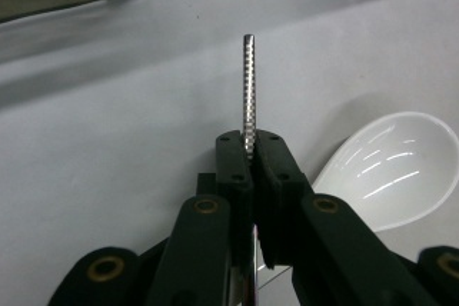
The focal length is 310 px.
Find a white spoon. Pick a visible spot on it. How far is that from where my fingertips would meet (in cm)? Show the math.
Where the fingertips would meet: at (247, 155), depth ≈ 11.4 cm
White spoon: at (391, 170), depth ≈ 12.5 cm
Forward = object depth - fingertip depth = 12.5 - 11.4 = 1.1 cm
Right of the fingertips ≈ 5.9 cm
Down from the fingertips ≈ 0.7 cm
Straight-line distance = √(forward² + right² + down²) = √(1.1² + 5.9² + 0.7²) = 6.0 cm
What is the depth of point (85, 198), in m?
0.094
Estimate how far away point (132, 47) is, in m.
0.106
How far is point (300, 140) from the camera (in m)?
0.124
